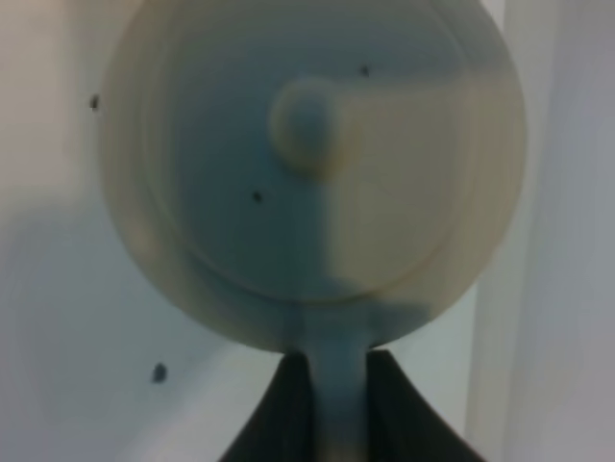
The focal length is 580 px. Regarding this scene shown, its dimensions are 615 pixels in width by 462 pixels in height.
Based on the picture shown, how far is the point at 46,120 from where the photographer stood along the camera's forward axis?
172 millimetres

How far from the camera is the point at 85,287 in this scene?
19.3 cm

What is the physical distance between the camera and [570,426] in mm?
383

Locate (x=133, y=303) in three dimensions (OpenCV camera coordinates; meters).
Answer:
(-0.062, 0.025, 0.205)

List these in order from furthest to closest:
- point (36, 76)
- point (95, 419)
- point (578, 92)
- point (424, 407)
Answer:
point (578, 92), point (95, 419), point (36, 76), point (424, 407)

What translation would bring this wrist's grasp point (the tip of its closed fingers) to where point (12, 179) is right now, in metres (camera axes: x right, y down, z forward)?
(-0.088, -0.045, 0.050)

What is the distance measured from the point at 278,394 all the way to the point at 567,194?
0.946 feet

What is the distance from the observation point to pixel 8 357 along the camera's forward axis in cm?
18.2

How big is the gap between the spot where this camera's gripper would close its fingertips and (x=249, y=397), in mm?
141

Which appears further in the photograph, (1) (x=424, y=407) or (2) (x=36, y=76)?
(2) (x=36, y=76)

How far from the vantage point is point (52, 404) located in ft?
0.642

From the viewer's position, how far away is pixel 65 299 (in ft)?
0.623

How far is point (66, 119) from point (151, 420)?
0.117 m

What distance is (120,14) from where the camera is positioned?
0.580ft

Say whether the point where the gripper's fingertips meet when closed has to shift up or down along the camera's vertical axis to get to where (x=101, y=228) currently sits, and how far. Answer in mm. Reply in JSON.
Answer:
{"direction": "up", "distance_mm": 31}

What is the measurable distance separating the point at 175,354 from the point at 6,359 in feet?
0.194

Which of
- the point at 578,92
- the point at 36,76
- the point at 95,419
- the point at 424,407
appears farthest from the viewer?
the point at 578,92

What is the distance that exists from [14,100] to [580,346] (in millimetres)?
340

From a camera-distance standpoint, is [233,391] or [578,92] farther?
[578,92]

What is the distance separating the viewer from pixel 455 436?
8.4 cm

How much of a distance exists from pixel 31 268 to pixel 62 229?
0.048 ft

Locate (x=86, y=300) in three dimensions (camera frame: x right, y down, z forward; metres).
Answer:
(-0.074, 0.023, 0.194)

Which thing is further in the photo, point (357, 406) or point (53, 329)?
point (53, 329)

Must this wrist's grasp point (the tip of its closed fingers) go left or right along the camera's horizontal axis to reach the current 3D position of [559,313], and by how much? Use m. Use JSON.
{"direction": "right", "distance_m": 0.149}

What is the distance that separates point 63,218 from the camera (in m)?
0.183

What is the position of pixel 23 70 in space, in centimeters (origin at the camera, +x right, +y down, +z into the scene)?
(-8.0, -4.5, 16.5)
